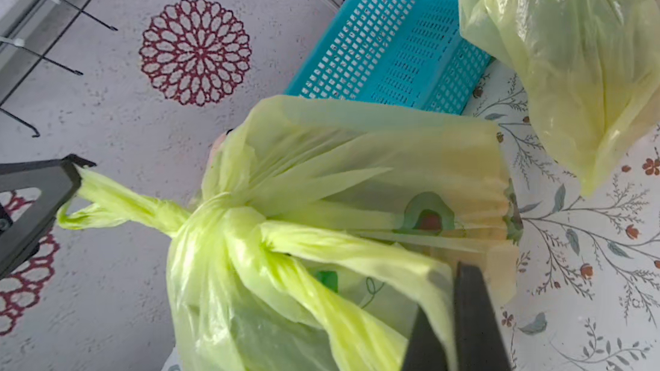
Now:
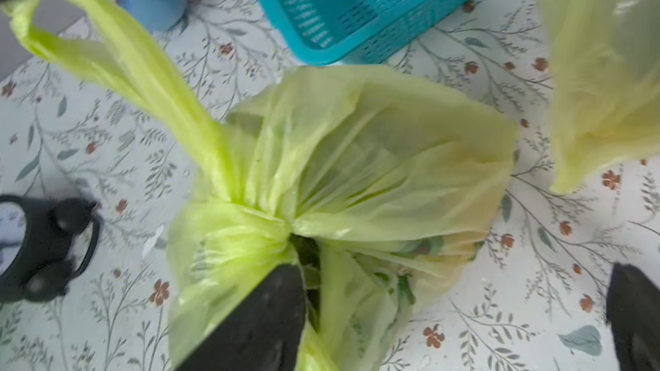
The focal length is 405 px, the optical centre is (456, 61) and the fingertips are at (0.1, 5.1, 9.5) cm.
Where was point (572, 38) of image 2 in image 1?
[522, 68]
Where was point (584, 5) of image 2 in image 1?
[510, 41]
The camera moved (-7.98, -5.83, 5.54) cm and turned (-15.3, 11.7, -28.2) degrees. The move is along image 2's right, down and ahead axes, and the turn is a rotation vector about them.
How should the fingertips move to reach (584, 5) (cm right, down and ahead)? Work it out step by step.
Same point in image 1: (510, 41)
Lens distortion: small
Without the rotation = (510, 41) rotated by (15.3, -11.7, 28.2) degrees = (460, -58)
Parallax in x = 460 - 584 = -124 px
Pixels from centre = 460 - 456 = 4 px
Depth = (focal length × move right - pixels from centre × move ahead) / parallax = (405 × (-7.98) - 4 × 5.54) / (-124) = (-3231.9 - 22.16) / (-124) = -3254.06 / (-124) = 26.2 cm
Right of the camera ≈ 8.3 cm
Down from the camera ≈ -3.4 cm
From the fingertips = (right, down, depth) - fingertips = (8.3, -3.4, 26.2) - (0.1, 5.1, 9.5) = (8.2, -8.5, 16.7) cm
Would the fingertips close on that exact spot? no
